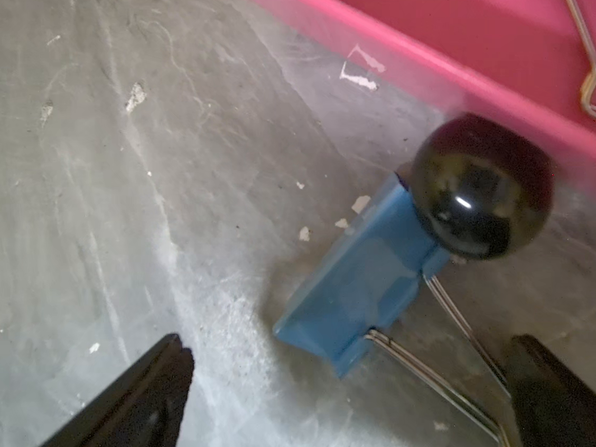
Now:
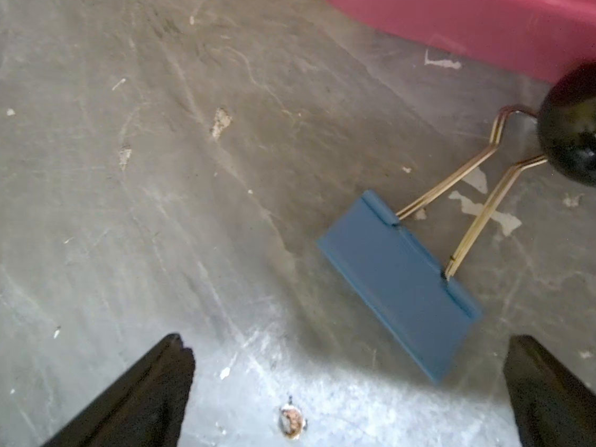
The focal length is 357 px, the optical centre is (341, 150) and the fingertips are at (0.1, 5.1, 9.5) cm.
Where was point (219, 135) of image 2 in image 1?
[132, 110]
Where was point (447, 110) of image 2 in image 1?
[352, 131]
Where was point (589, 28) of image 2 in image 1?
[450, 82]
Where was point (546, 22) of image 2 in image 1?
[415, 65]
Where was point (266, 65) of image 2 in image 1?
[187, 47]
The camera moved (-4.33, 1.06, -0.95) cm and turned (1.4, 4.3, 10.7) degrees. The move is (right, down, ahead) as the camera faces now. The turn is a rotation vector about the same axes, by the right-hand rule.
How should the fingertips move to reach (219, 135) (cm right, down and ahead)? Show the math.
Match in image 1: (132, 110)
Lens distortion: small
With the camera's turn undone = (132, 110) rotated by (-1.4, -4.3, -10.7) degrees = (91, 161)
Shift in x = 91 − 219 = -128 px
Pixels from centre = 91 − 341 = -250 px
Depth = (focal length × move right − pixels from centre × move ahead) ÷ shift = (357 × (-4.33) − (-250) × (-0.95)) ÷ (-128) = (-1545.81 − 237.5) ÷ (-128) = -1783.31 ÷ (-128) = 13.9 cm
Right of the camera = (x − centre x) × depth ÷ focal length = (219 − 341) × 13.9 ÷ 357 = -4.8 cm
Down from the camera = (y − centre y) × depth ÷ focal length = (135 − 150) × 13.9 ÷ 357 = -0.6 cm
From the fingertips = (right, down, depth) − fingertips = (-4.8, -0.6, 13.9) − (0.1, 5.1, 9.5) = (-4.9, -5.7, 4.4) cm
Between the fingers? no
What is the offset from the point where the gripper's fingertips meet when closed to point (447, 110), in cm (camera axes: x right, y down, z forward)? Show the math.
Match in image 1: (352, 131)
Lens distortion: small
With the camera's turn undone = (352, 131) rotated by (-1.4, -4.3, -10.7) degrees = (322, 140)
Shift in x = 322 − 447 = -125 px
Pixels from centre = 322 − 341 = -19 px
Depth = (focal length × move right − pixels from centre × move ahead) ÷ shift = (357 × (-4.33) − (-19) × (-0.95)) ÷ (-125) = (-1545.81 − 18.05) ÷ (-125) = -1563.86 ÷ (-125) = 12.5 cm
Right of the camera = (x − centre x) × depth ÷ focal length = (447 − 341) × 12.5 ÷ 357 = 3.7 cm
Down from the camera = (y − centre y) × depth ÷ focal length = (110 − 150) × 12.5 ÷ 357 = -1.4 cm
From the fingertips = (right, down, depth) − fingertips = (3.7, -1.4, 12.5) − (0.1, 5.1, 9.5) = (3.6, -6.5, 3.0) cm
Between the fingers? no
